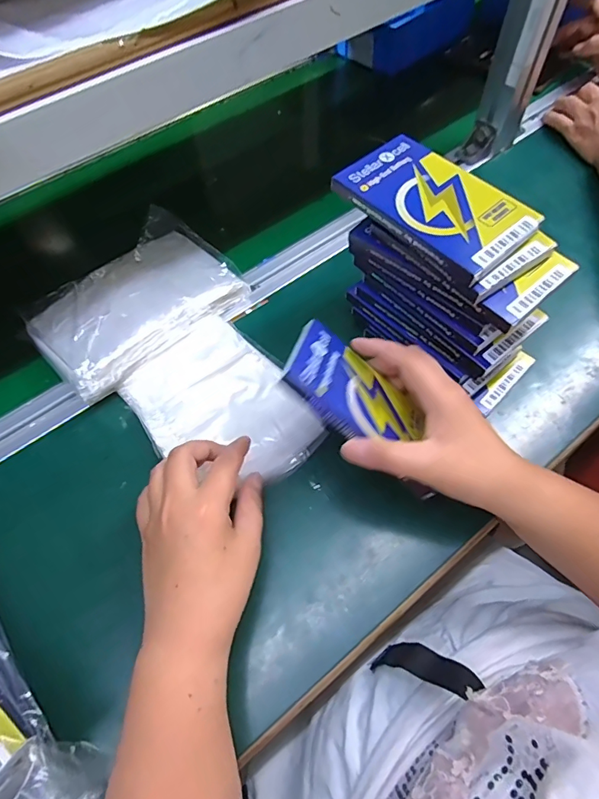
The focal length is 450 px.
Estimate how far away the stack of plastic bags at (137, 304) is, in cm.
44.5
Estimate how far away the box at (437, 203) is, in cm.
32.9
